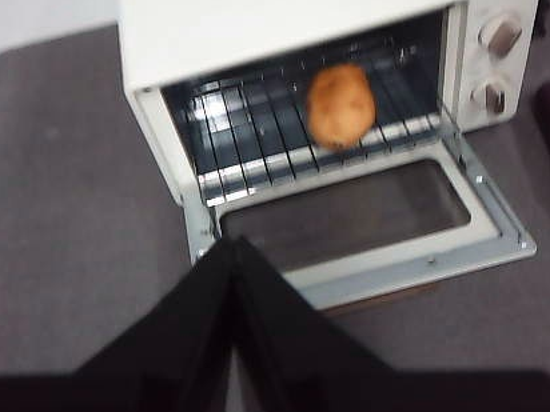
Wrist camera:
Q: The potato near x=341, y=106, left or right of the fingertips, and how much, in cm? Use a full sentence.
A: The horizontal offset in the image from the tool tip to the potato near x=341, y=106 is 9.6 cm right.
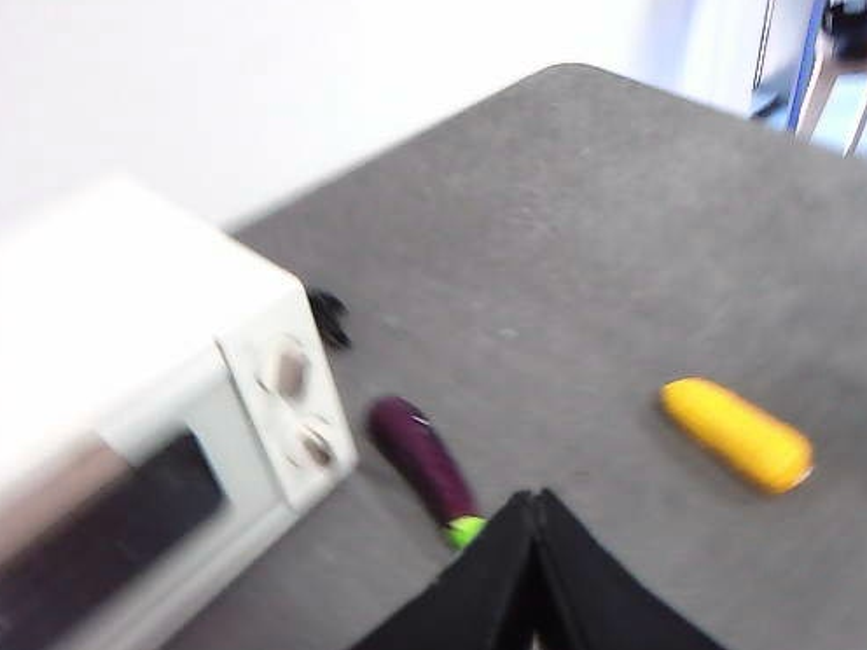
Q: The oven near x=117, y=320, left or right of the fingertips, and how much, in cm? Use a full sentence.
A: The horizontal offset in the image from the tool tip to the oven near x=117, y=320 is 24.2 cm left.
